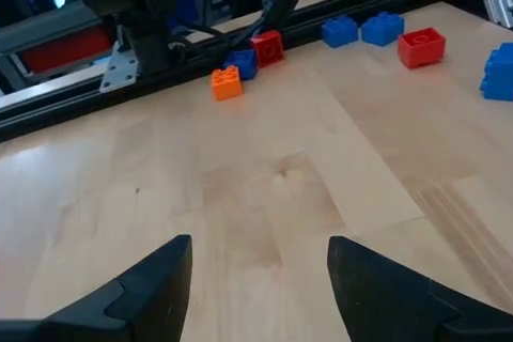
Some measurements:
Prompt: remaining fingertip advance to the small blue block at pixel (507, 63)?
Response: 17.4 centimetres

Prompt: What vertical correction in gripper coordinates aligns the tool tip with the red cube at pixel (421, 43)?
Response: up: 8.0 centimetres

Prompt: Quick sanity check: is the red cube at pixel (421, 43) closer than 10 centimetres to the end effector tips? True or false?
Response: false

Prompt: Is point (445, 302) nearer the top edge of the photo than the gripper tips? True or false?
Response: false

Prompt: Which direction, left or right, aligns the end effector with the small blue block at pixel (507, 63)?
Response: right

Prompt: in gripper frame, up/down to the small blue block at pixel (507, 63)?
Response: up: 6.1 centimetres

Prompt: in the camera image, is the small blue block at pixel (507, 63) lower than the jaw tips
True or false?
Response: false

